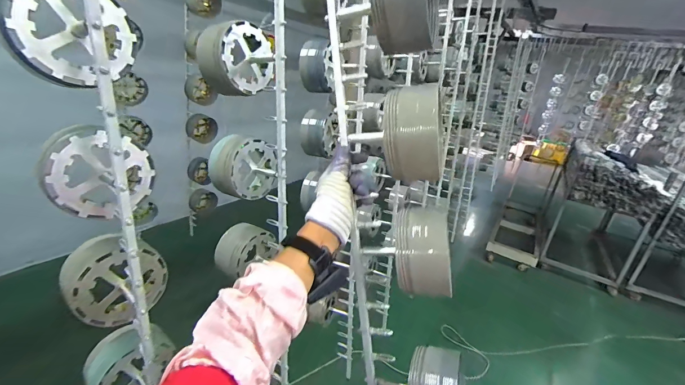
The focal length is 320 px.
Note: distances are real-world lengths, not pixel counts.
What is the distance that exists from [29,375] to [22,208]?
0.64 metres

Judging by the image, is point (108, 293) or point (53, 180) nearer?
point (53, 180)

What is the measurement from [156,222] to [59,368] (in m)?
1.17

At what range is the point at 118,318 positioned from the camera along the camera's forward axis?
51.8 centimetres

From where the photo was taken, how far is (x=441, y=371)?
47.6 cm

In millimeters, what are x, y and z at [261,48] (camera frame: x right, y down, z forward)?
(-162, -290, 636)

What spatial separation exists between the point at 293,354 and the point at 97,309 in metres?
1.35

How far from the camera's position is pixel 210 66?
0.61 meters

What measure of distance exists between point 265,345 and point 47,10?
477 millimetres

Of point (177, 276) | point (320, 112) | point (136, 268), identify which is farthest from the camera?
point (177, 276)

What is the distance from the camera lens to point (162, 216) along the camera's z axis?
2317mm

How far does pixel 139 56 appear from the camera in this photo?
174.0 cm

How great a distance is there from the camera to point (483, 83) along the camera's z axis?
199.4cm

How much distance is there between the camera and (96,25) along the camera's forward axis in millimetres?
354

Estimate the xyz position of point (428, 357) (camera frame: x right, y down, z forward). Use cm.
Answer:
(13.7, 26.1, 50.4)

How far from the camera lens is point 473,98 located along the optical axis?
2.09 meters

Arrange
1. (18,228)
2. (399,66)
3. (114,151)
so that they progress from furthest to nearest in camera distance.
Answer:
(18,228) > (399,66) > (114,151)

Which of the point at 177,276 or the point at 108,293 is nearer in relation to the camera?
the point at 108,293

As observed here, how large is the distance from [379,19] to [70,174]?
0.46m

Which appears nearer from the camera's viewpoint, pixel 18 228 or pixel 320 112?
pixel 320 112

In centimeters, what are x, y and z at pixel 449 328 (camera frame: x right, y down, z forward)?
(73.2, 93.2, 216.6)

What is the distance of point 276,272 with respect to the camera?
42.0 cm

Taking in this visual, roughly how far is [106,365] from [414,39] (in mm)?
702
